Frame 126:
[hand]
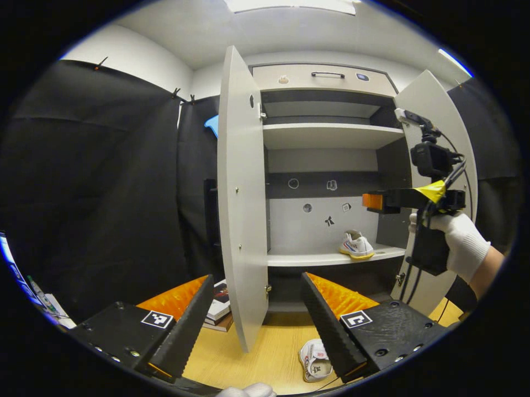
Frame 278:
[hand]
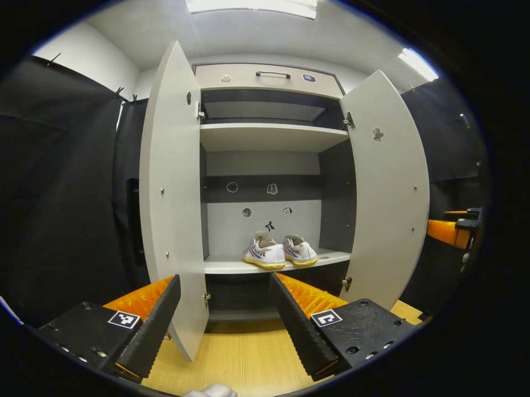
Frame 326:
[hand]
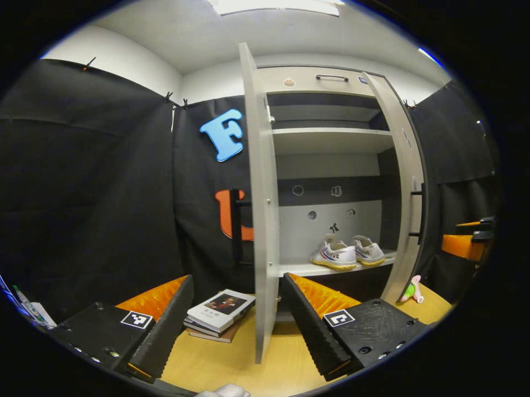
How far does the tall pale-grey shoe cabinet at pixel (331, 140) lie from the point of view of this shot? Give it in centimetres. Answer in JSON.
{"estimate_cm": 51.2}
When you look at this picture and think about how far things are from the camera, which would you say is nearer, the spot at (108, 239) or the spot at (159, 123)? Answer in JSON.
{"estimate": "spot at (108, 239)"}
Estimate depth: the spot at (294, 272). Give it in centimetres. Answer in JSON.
{"estimate_cm": 46.5}
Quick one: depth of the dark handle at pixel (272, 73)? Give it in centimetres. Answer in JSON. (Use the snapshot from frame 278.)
{"estimate_cm": 43.0}
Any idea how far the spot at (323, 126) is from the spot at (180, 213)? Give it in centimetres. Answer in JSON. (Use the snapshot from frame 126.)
{"estimate_cm": 84.2}
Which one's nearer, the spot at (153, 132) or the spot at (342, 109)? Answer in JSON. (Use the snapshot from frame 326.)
{"estimate": "spot at (342, 109)"}
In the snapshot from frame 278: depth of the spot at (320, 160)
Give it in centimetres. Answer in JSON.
{"estimate_cm": 72.2}
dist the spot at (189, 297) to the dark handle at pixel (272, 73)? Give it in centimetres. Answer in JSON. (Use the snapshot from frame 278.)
{"estimate_cm": 70.8}
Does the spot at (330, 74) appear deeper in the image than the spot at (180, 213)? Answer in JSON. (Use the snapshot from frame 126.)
{"estimate": false}
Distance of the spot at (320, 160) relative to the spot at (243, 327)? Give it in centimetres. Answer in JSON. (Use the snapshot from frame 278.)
{"estimate_cm": 86.2}
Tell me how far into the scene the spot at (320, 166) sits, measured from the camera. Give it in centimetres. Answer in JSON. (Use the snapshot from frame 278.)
{"estimate_cm": 72.3}
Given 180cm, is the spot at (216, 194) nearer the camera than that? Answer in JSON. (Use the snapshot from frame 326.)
{"estimate": true}
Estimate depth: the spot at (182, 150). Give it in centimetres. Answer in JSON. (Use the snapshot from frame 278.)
{"estimate_cm": 28.1}
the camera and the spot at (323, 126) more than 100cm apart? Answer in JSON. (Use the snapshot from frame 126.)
{"estimate": false}
